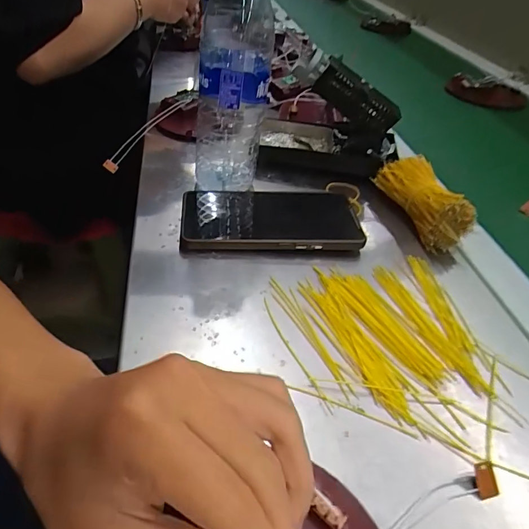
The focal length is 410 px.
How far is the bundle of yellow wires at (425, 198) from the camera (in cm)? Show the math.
Edge pixels: (388, 162), (457, 243)
Real span ≈ 10.1 cm
Span in the image = √((457 - 388)² + (243 - 162)²) = 106 px
Distance = focal length · real span / span in the image = 410 · 10.1 / 106 = 39.1 cm
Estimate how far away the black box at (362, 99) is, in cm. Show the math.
Edge pixels: (321, 73), (391, 128)
Real span ≈ 9.2 cm
Span in the image = √((391 - 321)² + (128 - 73)²) = 89 px
Distance = focal length · real span / span in the image = 410 · 9.2 / 89 = 42.4 cm
